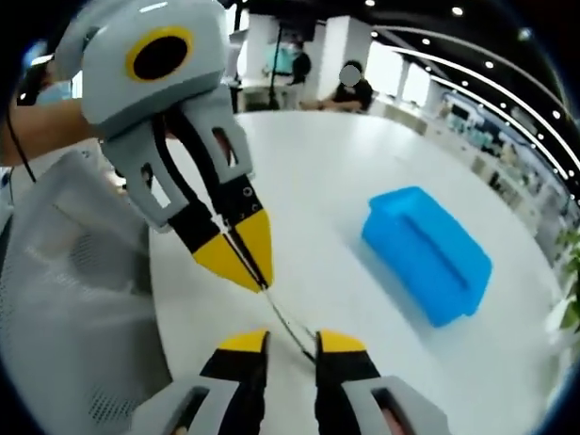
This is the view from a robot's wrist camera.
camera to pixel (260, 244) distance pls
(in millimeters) About 116 mm
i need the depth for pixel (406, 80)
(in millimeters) About 3601 mm
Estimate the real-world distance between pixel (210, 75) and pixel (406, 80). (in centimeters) About 583.2 cm
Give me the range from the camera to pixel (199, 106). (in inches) About 3.7 in
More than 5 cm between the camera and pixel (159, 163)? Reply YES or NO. YES
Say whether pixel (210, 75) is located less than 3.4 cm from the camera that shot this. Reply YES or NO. NO
